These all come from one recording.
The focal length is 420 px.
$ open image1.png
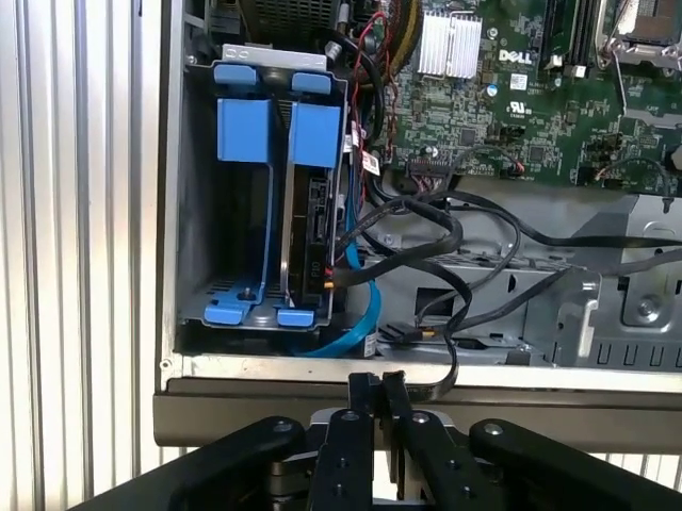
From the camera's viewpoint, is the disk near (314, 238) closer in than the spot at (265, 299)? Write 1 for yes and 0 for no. 1
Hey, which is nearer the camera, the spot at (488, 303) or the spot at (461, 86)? the spot at (488, 303)
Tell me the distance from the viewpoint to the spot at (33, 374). around 32.9 cm
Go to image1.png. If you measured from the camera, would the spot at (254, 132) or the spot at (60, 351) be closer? the spot at (254, 132)
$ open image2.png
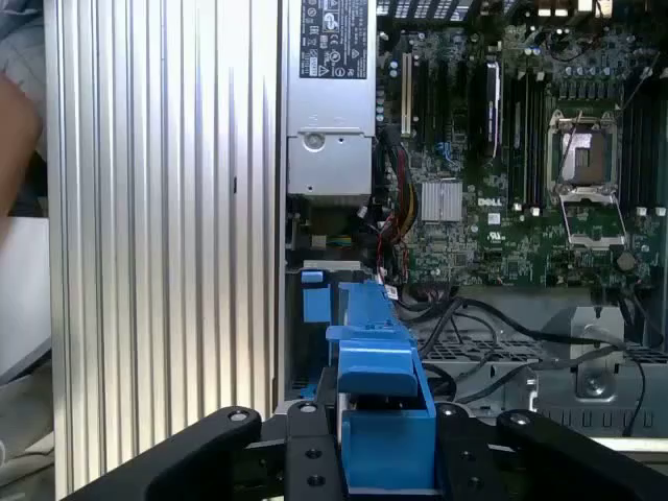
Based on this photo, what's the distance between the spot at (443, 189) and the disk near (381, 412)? around 38.0 cm
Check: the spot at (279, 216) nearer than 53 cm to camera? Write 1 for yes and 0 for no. 1
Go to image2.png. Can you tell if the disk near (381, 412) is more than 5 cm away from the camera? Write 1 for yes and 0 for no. 1
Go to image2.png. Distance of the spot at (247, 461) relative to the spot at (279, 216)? around 22.5 cm
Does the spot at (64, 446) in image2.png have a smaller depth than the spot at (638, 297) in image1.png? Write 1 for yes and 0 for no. 0
